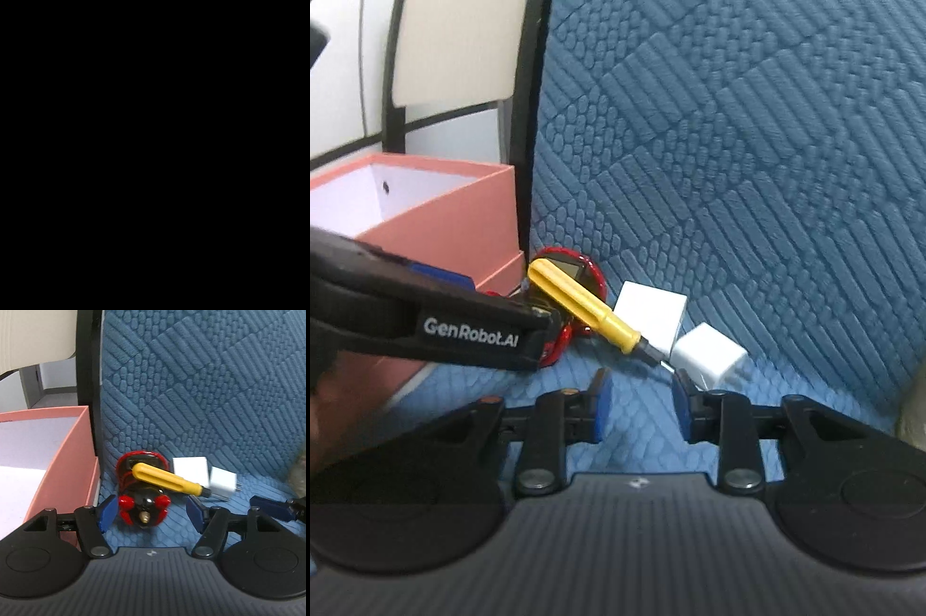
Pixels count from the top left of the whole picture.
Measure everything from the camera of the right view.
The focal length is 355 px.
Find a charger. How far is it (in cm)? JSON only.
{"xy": [709, 353], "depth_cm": 23.2}
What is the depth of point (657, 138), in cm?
20.7
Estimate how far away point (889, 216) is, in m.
0.164
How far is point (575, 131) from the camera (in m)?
0.224
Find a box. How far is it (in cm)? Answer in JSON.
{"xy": [445, 223], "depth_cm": 21.2}
